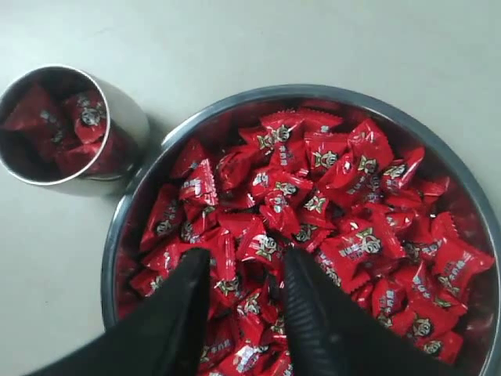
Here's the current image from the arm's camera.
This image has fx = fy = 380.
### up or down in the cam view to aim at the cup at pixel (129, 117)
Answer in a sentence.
The gripper should go up.

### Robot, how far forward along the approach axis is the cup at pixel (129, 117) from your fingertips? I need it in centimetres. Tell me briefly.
Something like 12.5 centimeters.

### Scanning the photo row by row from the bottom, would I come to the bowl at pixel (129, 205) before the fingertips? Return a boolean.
False.

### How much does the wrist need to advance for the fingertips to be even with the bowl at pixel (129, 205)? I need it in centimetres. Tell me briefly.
The bowl at pixel (129, 205): 11.4 centimeters.

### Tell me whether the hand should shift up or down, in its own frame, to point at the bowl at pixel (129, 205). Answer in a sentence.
Move down.

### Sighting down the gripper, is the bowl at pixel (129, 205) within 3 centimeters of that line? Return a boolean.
False

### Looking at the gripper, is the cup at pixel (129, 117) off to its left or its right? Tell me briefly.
The cup at pixel (129, 117)? left.

